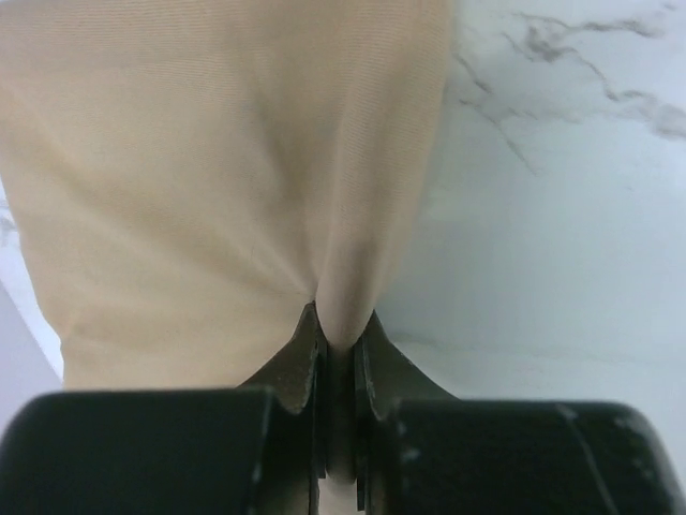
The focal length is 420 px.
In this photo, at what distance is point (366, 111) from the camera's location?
10.9 cm

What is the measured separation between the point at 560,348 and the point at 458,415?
0.335 feet

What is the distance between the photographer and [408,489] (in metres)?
0.03

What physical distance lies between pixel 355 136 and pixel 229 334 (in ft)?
0.34

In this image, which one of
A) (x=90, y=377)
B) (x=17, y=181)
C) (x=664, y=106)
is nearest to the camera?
(x=664, y=106)

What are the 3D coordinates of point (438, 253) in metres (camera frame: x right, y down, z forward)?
(0.027, -0.002, 0.127)

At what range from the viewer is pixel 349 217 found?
0.12 meters

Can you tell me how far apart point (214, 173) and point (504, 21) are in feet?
0.33

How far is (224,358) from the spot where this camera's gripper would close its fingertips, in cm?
6.7

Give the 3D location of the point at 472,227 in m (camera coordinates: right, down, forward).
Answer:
(0.035, -0.009, 0.118)

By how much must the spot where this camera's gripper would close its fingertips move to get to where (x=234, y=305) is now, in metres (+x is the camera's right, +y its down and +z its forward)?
(-0.044, 0.000, 0.018)

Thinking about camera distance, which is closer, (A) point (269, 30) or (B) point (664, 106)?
(B) point (664, 106)

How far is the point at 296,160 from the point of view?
13.1 centimetres

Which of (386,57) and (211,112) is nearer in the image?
(386,57)

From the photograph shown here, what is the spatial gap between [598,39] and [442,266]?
68mm

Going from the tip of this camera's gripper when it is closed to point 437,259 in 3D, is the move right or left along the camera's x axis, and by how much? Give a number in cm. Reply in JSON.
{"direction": "right", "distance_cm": 2.9}

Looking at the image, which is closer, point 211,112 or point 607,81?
point 607,81

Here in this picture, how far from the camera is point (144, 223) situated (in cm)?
17.0

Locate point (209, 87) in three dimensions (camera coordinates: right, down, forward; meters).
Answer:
(-0.044, -0.055, 0.133)

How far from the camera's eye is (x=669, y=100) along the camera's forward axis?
0.277 feet

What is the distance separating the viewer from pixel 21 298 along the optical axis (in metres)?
0.36

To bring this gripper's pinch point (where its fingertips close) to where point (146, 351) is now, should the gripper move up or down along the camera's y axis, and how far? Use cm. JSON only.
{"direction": "down", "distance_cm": 2.7}

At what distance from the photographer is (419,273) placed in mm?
134

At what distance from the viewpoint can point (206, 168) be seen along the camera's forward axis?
0.481ft

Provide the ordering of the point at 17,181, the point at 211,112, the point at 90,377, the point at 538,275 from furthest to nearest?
the point at 90,377 > the point at 17,181 > the point at 211,112 > the point at 538,275

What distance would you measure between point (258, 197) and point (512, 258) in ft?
0.27

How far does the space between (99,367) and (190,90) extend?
16.8 cm
